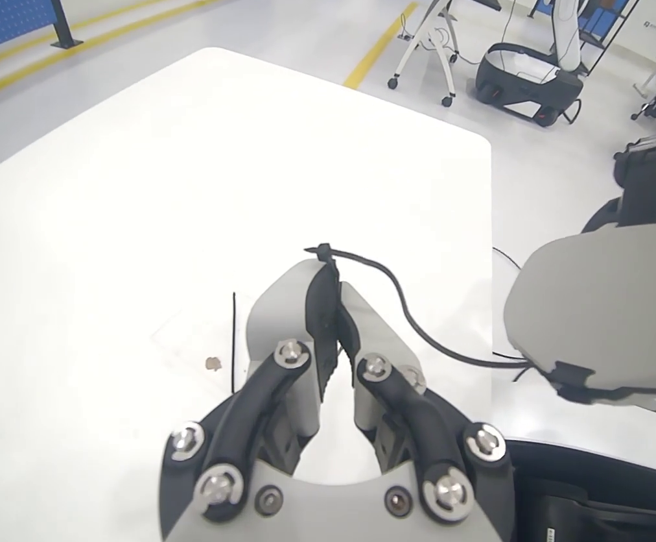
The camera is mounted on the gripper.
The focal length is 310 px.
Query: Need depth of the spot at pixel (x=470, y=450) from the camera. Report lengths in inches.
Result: 2.7 inches
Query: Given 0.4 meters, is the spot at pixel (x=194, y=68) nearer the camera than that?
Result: No
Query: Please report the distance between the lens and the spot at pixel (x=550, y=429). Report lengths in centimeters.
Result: 52.9 centimeters
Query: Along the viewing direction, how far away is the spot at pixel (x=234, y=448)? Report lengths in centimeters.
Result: 6.4 centimeters
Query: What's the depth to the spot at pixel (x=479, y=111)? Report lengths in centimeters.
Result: 214.5 centimeters
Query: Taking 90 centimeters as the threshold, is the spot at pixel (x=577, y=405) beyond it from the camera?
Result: No
